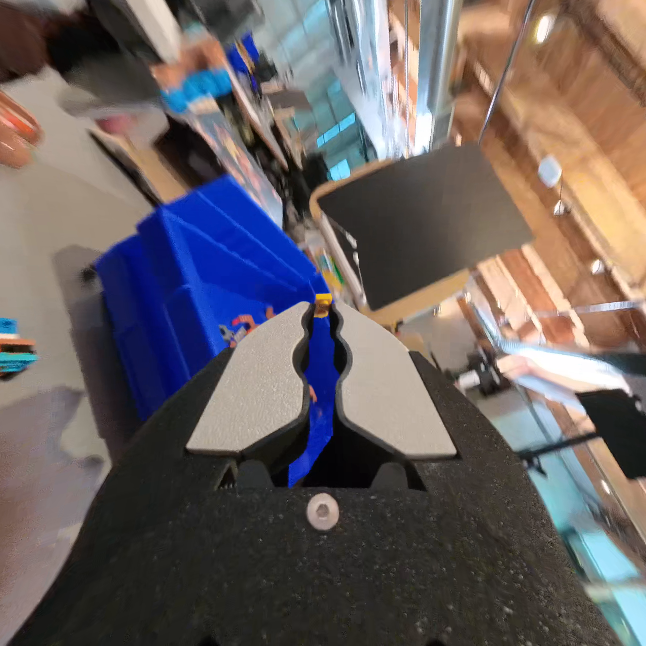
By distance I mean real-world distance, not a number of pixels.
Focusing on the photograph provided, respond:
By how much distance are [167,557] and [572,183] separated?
3.971 m

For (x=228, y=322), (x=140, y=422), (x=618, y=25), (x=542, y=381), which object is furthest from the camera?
(x=542, y=381)

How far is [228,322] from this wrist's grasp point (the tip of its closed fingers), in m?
0.199

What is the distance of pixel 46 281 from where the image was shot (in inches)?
7.92

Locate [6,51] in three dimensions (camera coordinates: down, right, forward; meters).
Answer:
(-0.131, -0.152, 0.130)

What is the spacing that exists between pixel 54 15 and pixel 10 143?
0.126 meters

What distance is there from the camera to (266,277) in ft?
1.184

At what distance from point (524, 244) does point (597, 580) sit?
754.6 centimetres

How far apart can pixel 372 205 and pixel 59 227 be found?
513 mm

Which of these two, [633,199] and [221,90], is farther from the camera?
[633,199]

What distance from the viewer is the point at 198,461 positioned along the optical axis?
0.061 metres

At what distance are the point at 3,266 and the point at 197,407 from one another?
0.720ft

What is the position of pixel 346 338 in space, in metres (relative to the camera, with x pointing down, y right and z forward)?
(0.006, 0.009, 0.101)

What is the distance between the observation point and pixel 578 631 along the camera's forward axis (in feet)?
0.130

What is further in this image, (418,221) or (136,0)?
(418,221)

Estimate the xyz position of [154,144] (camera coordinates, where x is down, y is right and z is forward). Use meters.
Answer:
(-0.278, -0.263, 0.423)

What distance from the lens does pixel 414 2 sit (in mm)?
4136

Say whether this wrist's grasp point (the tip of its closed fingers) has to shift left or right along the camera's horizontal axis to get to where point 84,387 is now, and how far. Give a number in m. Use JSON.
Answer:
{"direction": "left", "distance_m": 0.168}

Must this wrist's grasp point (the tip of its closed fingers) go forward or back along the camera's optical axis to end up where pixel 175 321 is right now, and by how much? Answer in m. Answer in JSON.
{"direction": "forward", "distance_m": 0.035}

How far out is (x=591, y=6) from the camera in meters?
2.158

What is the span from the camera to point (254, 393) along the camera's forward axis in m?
0.078

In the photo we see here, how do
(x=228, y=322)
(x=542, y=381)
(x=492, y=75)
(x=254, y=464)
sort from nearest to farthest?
1. (x=254, y=464)
2. (x=228, y=322)
3. (x=492, y=75)
4. (x=542, y=381)

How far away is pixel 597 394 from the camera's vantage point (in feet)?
1.702

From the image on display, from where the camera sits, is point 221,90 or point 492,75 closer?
point 221,90

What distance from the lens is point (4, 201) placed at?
0.660 ft

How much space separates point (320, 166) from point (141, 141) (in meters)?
3.961

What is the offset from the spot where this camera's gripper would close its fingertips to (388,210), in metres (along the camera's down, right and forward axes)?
(-0.233, 0.141, 0.436)
